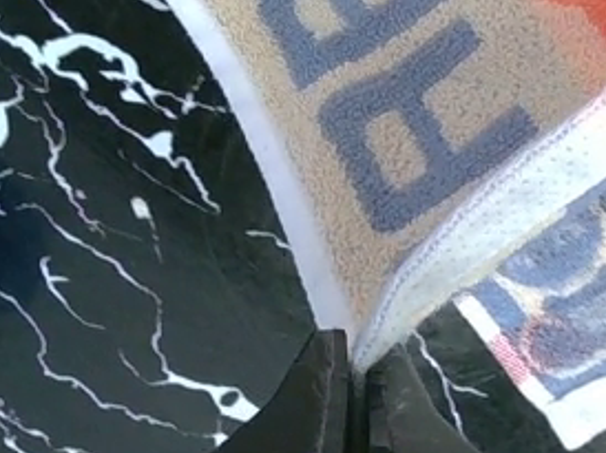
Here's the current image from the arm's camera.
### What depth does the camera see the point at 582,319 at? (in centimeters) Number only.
23.9

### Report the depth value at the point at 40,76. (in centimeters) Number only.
25.0

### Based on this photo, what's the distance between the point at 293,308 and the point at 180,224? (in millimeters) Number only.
41

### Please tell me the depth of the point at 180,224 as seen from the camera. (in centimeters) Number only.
25.6

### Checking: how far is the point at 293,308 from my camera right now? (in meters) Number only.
0.258

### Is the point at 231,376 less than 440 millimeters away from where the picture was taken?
yes

